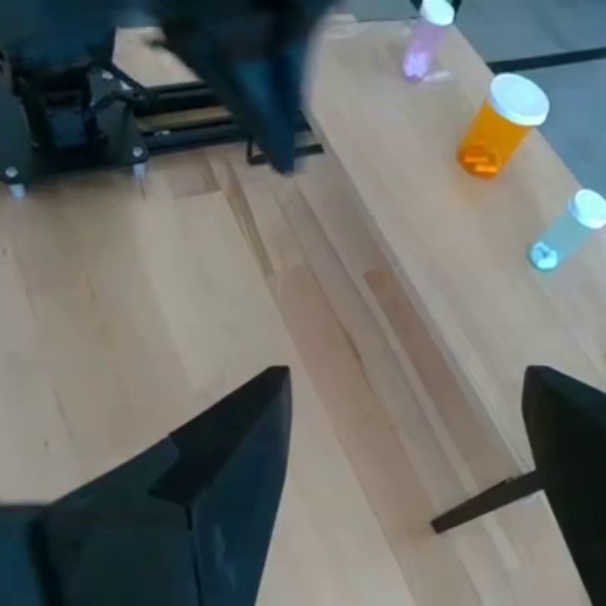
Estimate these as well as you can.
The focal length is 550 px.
A string stretched from the orange bottle at column 514, row 110 to the cap at column 590, row 207 would measure 0.087 m.
Along the camera's viewing axis, the orange bottle at column 514, row 110 is 0.377 m out.
The orange bottle at column 514, row 110 measures 0.038 m across.
From where the picture was taken, the cap at column 590, row 207 is about 0.352 m away.
